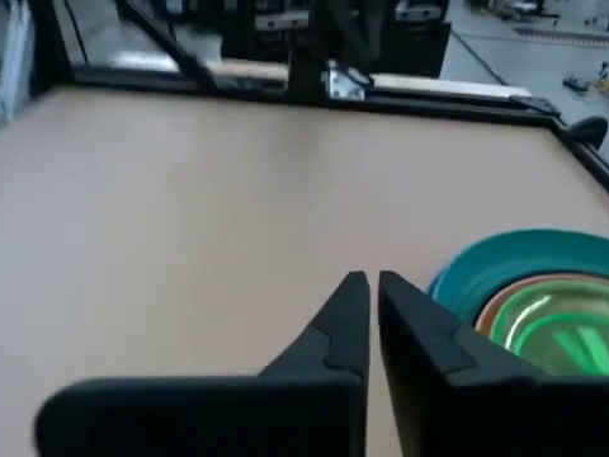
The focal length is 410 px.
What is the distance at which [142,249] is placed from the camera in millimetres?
346

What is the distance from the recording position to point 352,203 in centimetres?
40.8

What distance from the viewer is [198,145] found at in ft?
1.592

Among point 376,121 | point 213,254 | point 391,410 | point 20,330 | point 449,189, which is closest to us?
point 391,410

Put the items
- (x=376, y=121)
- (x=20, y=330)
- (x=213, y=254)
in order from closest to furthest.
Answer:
(x=20, y=330), (x=213, y=254), (x=376, y=121)

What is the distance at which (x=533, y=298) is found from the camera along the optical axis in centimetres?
26.5

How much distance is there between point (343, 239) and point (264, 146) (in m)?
0.183

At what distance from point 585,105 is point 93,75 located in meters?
3.348

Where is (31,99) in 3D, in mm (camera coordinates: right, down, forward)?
(-362, -171, 564)

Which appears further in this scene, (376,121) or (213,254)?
(376,121)

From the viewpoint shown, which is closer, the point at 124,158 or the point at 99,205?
the point at 99,205

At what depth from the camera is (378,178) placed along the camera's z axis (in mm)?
450

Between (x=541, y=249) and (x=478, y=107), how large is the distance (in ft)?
1.139

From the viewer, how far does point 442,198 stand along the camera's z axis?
424mm

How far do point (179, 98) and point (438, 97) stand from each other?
0.384 meters

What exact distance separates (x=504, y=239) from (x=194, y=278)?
0.797 ft

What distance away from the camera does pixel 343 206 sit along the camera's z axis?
40.6 centimetres

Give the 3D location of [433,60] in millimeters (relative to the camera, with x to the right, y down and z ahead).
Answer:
(695, -904, 2165)

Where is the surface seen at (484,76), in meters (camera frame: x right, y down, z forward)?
(1.382, -1.165, 3.065)

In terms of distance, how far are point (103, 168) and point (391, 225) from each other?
30.3 centimetres

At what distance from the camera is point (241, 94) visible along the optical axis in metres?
0.590

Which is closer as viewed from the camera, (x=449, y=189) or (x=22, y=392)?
(x=22, y=392)

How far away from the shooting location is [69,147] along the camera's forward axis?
469 millimetres
